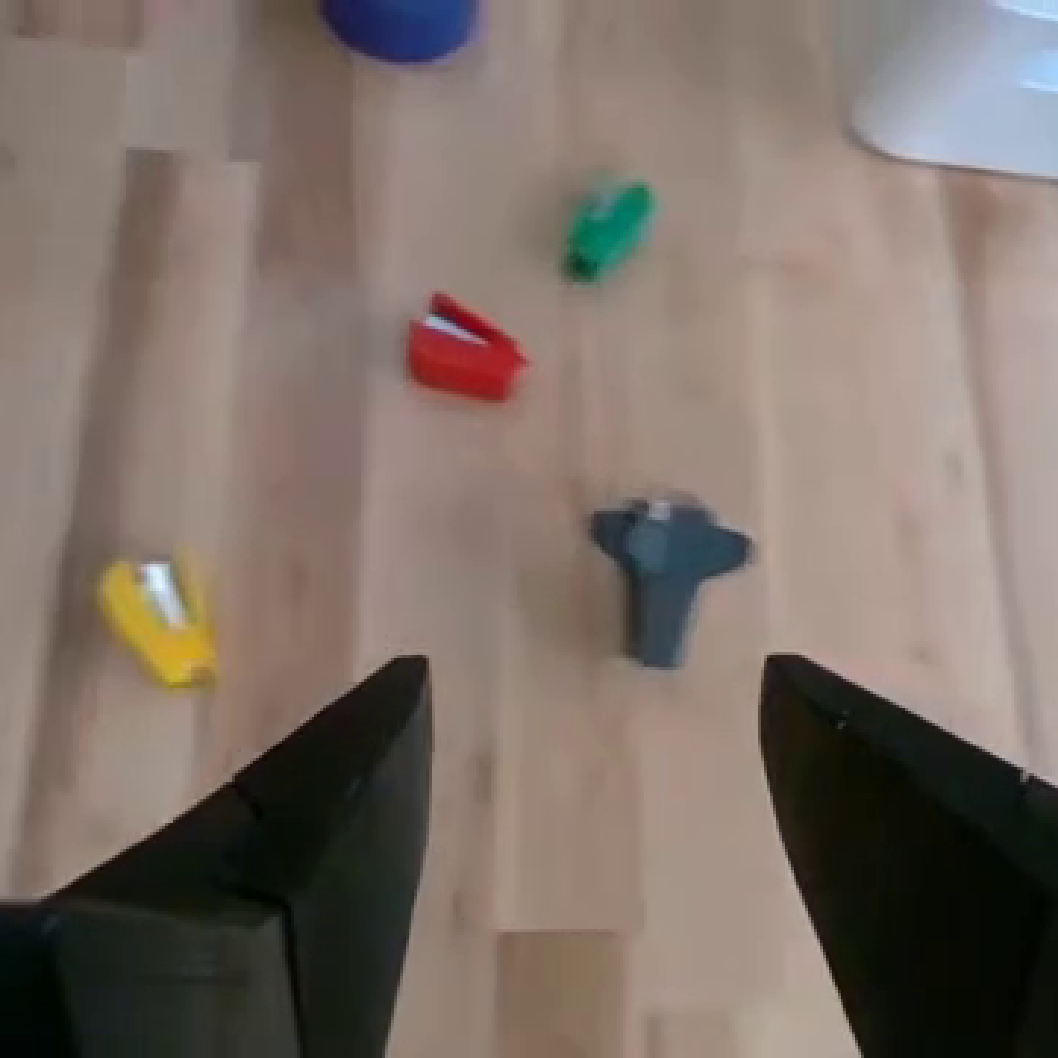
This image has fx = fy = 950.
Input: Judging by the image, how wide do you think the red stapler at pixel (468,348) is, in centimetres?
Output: around 2.8 cm
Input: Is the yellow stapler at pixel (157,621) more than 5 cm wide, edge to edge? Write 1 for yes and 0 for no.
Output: 0
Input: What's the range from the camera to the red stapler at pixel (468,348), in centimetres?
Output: around 30.6 cm
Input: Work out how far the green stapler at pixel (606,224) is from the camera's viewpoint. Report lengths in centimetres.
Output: around 33.0 cm
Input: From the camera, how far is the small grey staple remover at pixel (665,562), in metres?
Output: around 0.270 m
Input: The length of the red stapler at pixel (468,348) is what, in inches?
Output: around 1.6 in
